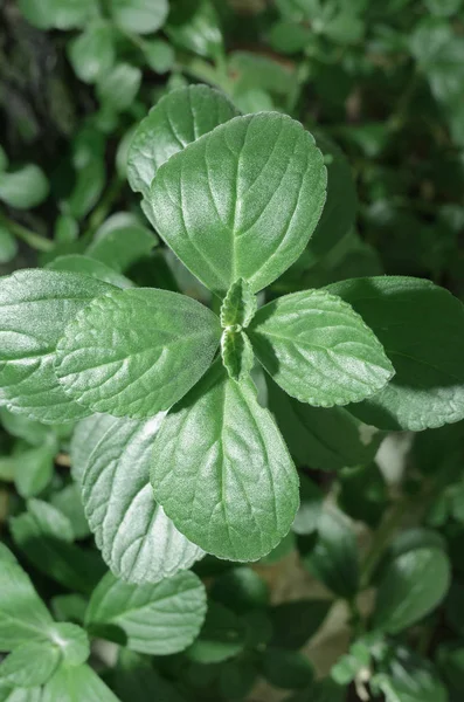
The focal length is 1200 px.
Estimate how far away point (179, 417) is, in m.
0.316
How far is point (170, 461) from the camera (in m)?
0.313
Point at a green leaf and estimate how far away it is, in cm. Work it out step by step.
Pixel: (226, 470)
Edge pixels: (202, 379), (249, 559)
Size in the image = sqrt((249 - 202)^2 + (559 - 379)^2) = 186 px
Actual size ≈ 4.8 cm
Depth = focal length * actual size / size in the image = 1200 * 4.8 / 186 = 31.0 cm
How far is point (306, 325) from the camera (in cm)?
30.6
